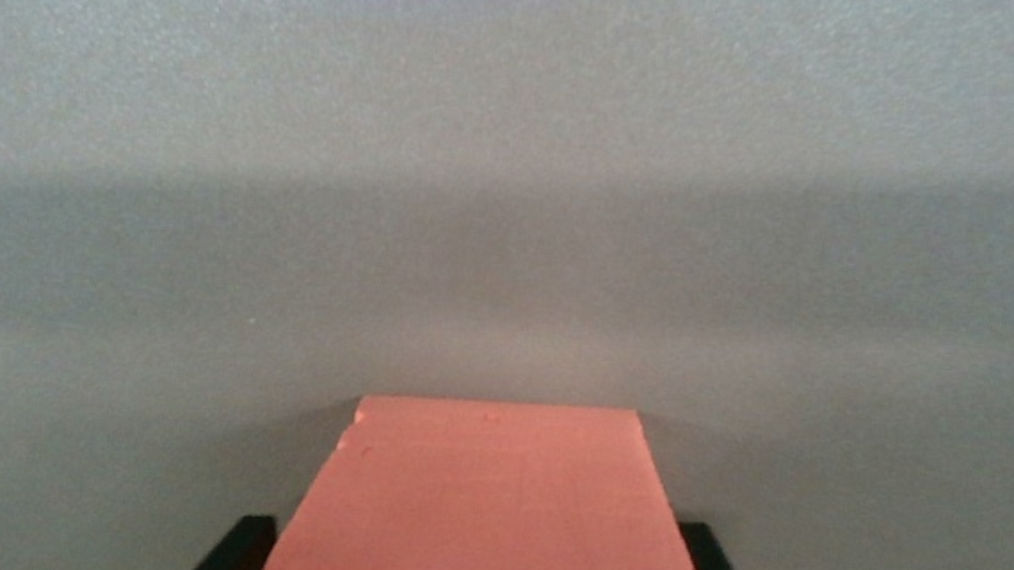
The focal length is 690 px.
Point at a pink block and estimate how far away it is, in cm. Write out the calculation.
Location: (481, 558)
Edge pixels: (269, 557), (689, 557)
Apparent span = 689 − 269 = 420 px
Real span ≈ 5.9 cm
Depth = focal length × real span / apparent span = 690 × 5.9 / 420 = 9.7 cm
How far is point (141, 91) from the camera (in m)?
0.13
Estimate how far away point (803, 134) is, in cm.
13.2
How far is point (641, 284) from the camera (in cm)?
14.0
